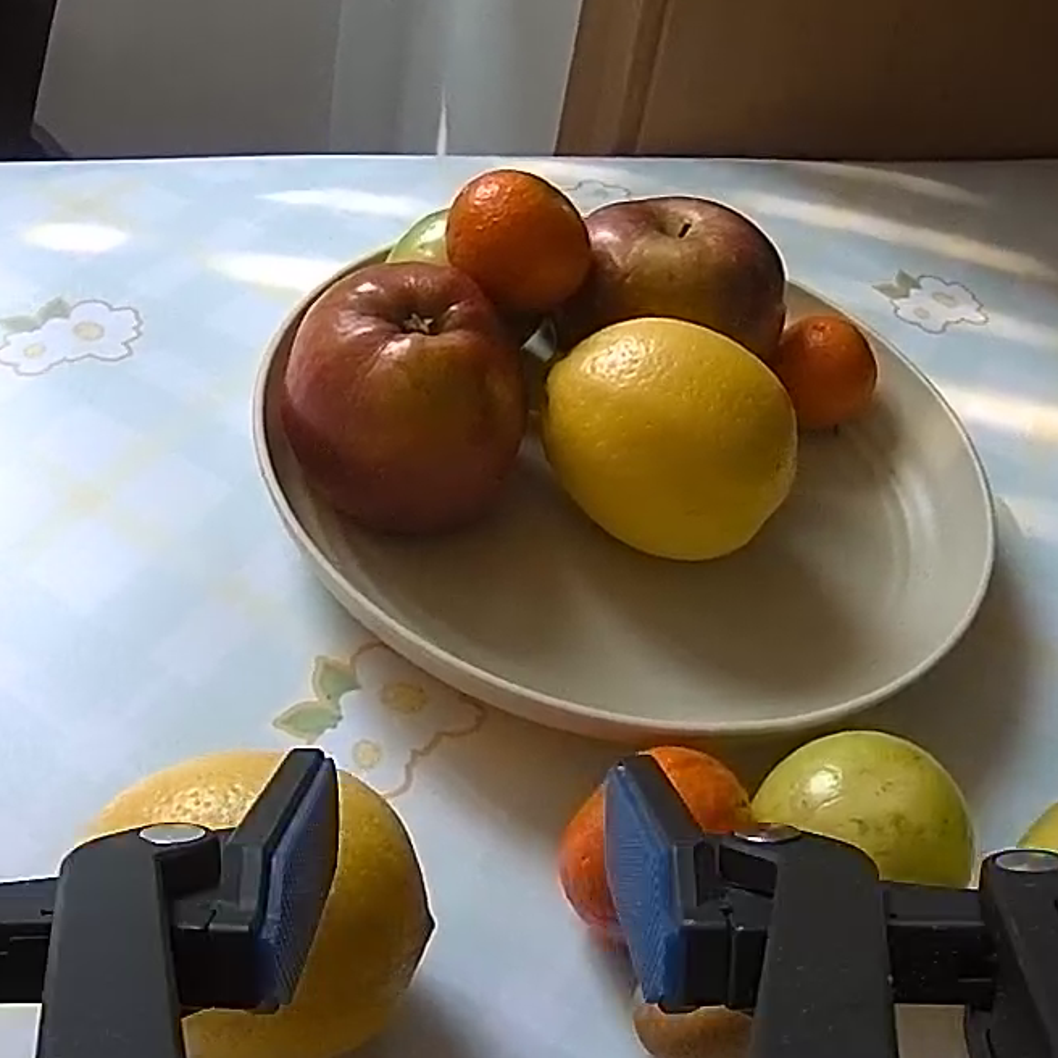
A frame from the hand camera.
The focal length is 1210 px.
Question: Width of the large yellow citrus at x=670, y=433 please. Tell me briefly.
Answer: roughly 6.1 centimeters

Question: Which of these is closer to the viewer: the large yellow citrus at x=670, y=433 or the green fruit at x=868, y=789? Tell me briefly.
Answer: The green fruit, I think.

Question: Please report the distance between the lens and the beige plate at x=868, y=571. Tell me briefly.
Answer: Close to 31.0 centimeters.

